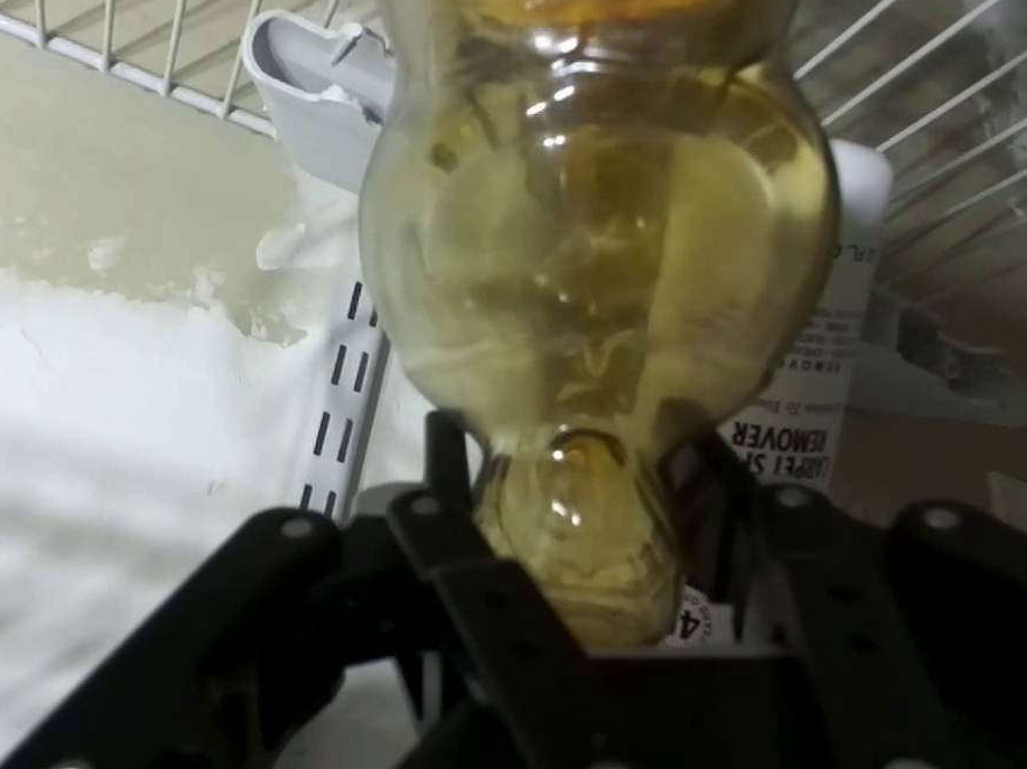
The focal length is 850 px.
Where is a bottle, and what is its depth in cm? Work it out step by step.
Location: (598, 196)
Edges: (371, 289), (820, 287)
Apparent size = √((820 − 371)² + (289 − 287)²) = 449 px
True size ≈ 7.6 cm
Depth = focal length × true size ÷ apparent size = 850 × 7.6 ÷ 449 = 14.4 cm
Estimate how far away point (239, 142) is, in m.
0.402
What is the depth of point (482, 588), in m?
0.098
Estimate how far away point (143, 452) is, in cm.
34.3
